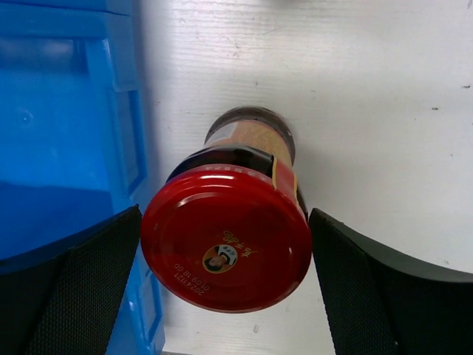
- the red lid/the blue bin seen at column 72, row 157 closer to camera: red lid
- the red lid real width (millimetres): 64
